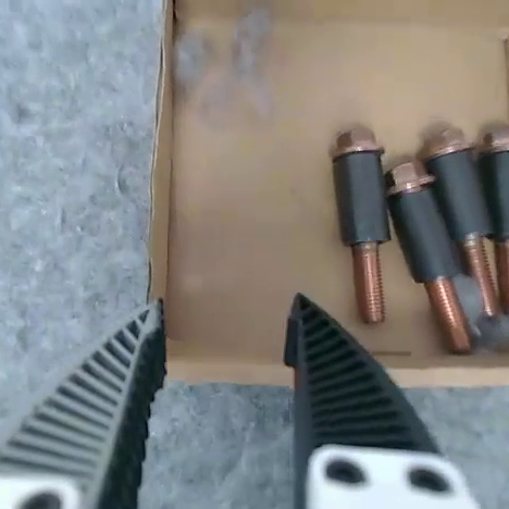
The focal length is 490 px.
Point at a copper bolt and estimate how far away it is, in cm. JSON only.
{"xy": [365, 252], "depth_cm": 21.5}
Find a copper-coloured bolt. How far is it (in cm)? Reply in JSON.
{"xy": [356, 151], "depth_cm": 21.5}
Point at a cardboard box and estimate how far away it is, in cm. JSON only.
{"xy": [245, 230], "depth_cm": 22.7}
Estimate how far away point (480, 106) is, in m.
0.235
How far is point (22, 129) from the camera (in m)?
0.228
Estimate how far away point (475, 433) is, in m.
0.217
